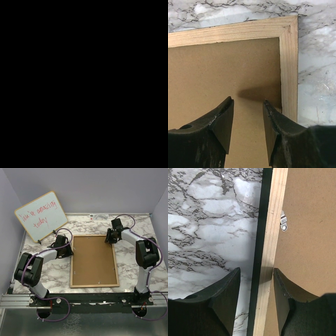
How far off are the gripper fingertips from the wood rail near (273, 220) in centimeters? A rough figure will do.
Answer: 6 centimeters
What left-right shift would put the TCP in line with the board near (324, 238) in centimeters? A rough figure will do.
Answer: right 9 centimeters
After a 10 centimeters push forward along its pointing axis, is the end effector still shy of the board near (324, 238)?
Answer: no
